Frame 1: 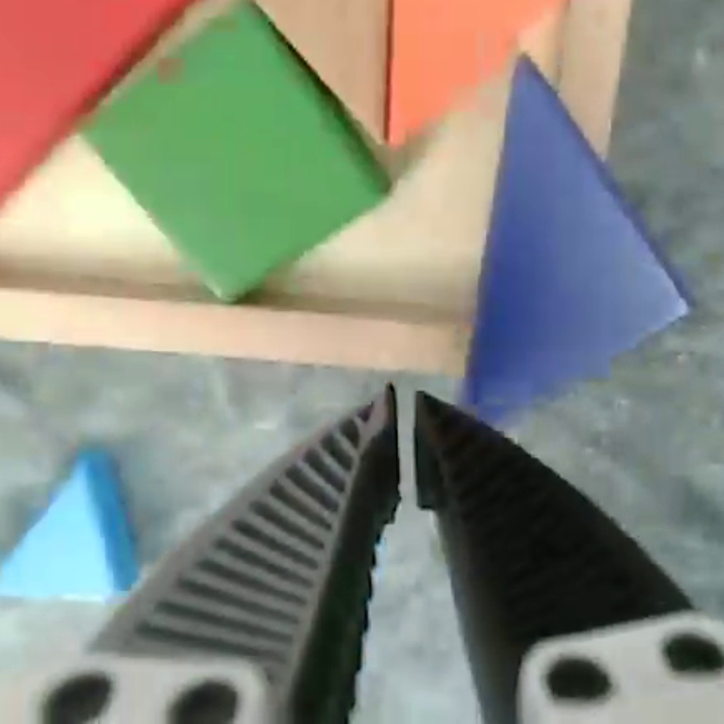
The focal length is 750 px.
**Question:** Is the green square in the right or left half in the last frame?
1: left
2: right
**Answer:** 1

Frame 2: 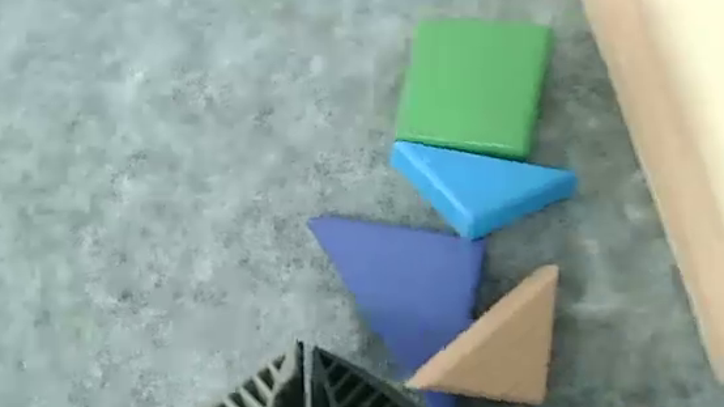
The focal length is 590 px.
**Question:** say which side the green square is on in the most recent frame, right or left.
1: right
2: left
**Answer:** 1

